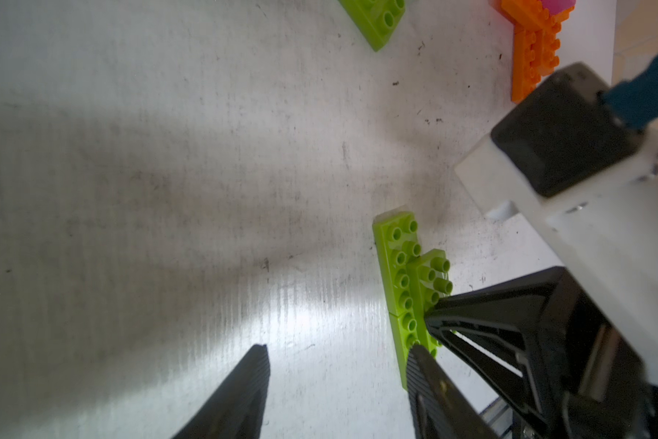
In the plane perpendicular to the gripper's axis, the tool must move to align with the small green square brick located at (375, 15) by 2.2cm right and 12.3cm up.
Depth-wise, along the approach, the small green square brick located at (375, 15) lies in front of the fingers by 11.8cm.
